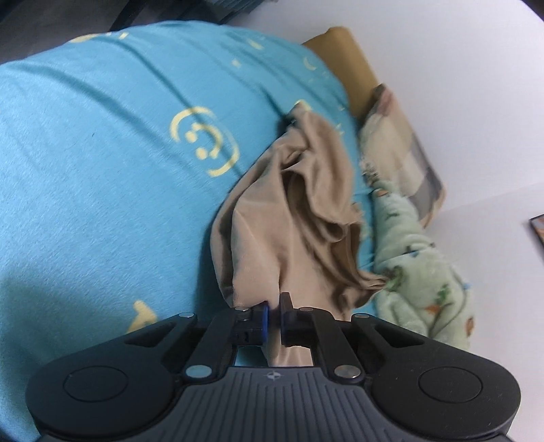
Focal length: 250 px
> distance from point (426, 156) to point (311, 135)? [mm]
1078 millimetres
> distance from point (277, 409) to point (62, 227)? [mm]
140 millimetres
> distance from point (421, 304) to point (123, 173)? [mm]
635 millimetres
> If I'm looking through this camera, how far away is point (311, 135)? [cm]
30.3 centimetres
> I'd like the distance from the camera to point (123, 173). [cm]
14.5 centimetres
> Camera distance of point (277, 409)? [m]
0.046 metres
